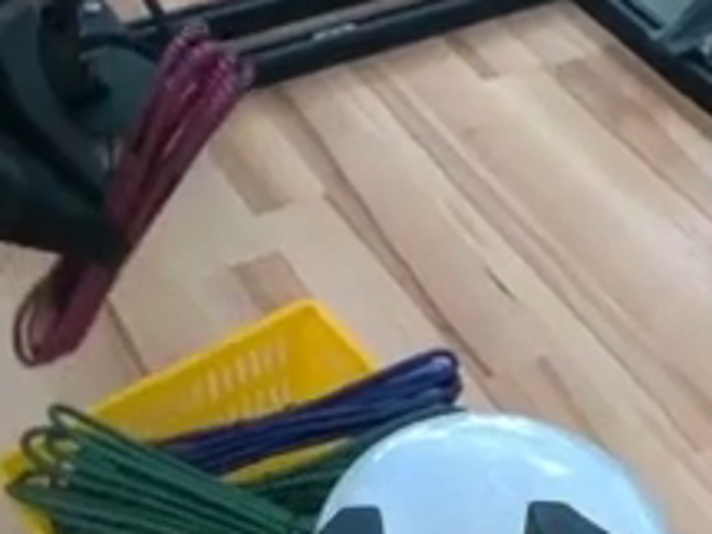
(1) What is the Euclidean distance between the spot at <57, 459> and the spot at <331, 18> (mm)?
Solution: 402 mm
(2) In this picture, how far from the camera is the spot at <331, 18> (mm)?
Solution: 714 mm
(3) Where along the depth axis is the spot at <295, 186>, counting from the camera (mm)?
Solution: 612 mm
